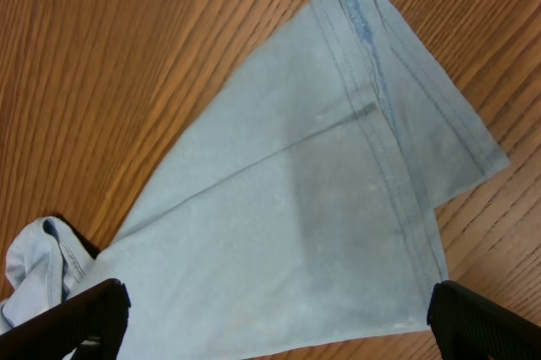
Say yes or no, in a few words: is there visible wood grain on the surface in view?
Yes, wood grain is visible.

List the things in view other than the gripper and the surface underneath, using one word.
Cloth

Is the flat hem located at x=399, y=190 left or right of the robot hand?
right

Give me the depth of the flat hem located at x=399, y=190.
0.213 m

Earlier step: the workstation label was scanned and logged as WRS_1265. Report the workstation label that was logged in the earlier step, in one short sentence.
The workstation label was logged as WRS_1265.

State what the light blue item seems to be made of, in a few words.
Denim-like fabric

